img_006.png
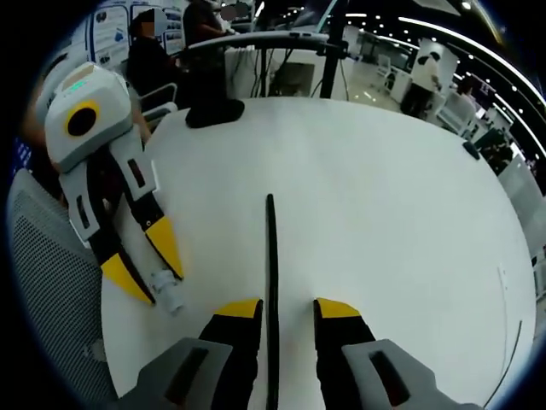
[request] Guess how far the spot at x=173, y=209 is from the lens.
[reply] approx. 0.163 m
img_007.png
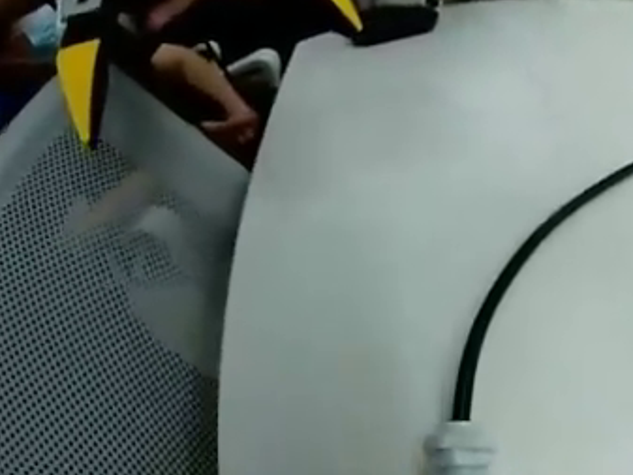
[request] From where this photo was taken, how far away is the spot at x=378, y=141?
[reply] approx. 0.271 m
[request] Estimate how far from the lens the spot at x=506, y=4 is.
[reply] approx. 0.410 m
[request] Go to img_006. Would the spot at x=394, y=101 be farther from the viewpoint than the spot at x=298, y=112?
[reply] yes
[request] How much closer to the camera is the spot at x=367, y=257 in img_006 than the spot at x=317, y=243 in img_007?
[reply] 0.079 m
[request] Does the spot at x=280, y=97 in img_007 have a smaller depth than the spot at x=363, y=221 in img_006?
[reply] no
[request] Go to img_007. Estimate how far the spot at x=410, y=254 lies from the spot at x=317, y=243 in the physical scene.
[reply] approx. 0.055 m
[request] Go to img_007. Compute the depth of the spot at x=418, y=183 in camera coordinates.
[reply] approx. 0.228 m
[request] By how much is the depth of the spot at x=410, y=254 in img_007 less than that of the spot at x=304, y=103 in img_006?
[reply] 0.114 m
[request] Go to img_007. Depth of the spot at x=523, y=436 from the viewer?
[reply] approx. 0.120 m
